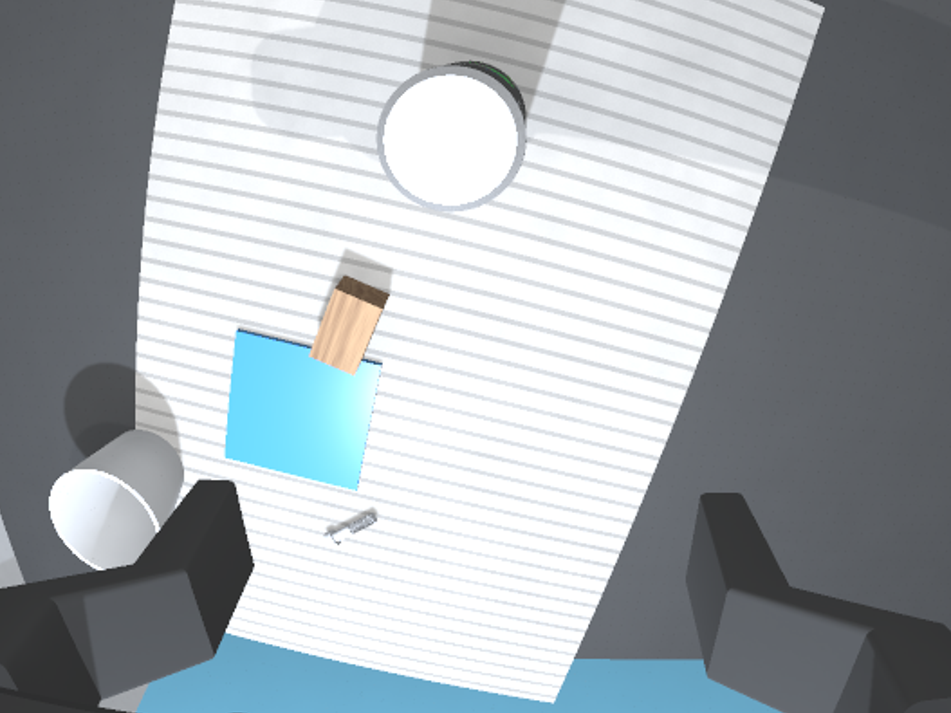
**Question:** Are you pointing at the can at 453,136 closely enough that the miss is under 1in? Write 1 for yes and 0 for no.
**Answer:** 0

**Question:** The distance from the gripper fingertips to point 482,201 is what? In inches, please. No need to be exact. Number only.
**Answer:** 9

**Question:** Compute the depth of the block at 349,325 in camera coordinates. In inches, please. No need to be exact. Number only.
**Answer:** 18

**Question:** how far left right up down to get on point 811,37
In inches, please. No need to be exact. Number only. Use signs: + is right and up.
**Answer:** [+7, +3]

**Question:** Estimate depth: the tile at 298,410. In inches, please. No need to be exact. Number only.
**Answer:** 20

